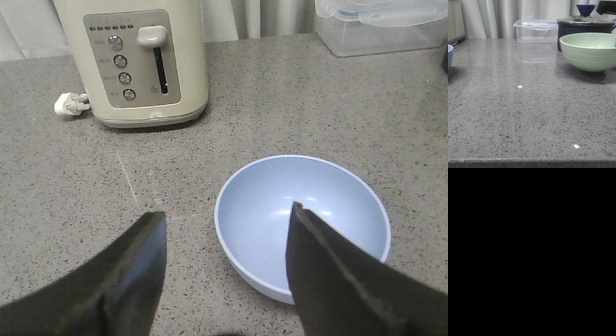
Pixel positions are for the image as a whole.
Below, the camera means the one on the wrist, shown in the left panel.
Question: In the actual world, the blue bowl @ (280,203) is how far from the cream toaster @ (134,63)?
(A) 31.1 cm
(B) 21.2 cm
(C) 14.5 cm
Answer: B

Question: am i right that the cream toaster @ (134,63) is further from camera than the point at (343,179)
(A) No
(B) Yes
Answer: B

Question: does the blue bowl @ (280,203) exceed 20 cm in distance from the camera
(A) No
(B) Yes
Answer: B

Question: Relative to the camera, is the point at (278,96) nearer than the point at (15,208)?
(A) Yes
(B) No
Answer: B

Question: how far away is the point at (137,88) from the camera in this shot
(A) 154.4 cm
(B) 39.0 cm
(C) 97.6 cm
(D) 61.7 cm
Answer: B

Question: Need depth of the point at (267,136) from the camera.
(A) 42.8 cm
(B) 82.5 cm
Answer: A

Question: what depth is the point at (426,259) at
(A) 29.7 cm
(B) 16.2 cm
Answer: A

